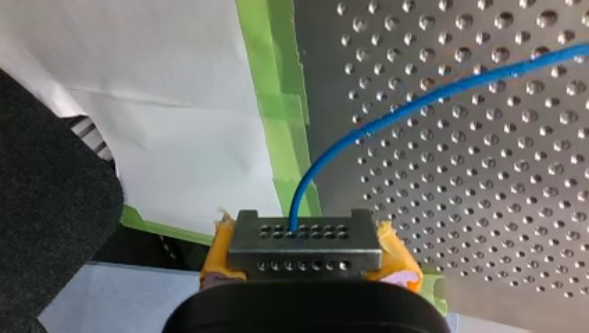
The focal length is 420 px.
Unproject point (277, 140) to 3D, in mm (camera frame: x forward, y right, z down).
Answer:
(357, -16, -32)

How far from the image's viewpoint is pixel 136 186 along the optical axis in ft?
1.748

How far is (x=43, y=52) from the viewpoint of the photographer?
0.443 metres

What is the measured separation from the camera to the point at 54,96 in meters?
0.490

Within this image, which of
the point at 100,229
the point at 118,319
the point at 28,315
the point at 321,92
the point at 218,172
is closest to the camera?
the point at 321,92

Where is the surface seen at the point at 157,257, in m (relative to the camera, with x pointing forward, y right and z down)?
(0.947, -0.313, 0.179)

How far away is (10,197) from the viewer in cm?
45.5

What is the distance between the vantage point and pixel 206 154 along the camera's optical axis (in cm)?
41.9

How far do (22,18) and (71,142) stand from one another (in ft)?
0.491

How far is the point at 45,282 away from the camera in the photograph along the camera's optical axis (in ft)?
1.565

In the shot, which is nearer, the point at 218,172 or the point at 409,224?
the point at 409,224

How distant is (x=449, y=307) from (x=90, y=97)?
0.443m

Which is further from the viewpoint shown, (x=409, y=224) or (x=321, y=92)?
(x=409, y=224)

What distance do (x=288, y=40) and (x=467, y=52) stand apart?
115 mm

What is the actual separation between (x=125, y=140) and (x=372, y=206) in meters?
0.303

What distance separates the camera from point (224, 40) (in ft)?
1.021

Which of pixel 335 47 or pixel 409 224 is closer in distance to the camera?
pixel 335 47

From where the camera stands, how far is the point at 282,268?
0.374 ft

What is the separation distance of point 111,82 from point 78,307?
0.382 meters

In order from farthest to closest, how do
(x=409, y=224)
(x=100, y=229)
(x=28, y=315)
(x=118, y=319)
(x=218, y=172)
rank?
(x=118, y=319) > (x=100, y=229) > (x=28, y=315) > (x=218, y=172) > (x=409, y=224)

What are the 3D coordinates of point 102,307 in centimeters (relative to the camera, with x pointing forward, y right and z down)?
(61.1, -28.2, 18.8)

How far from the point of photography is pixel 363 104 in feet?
0.973

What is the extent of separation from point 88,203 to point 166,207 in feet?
0.304
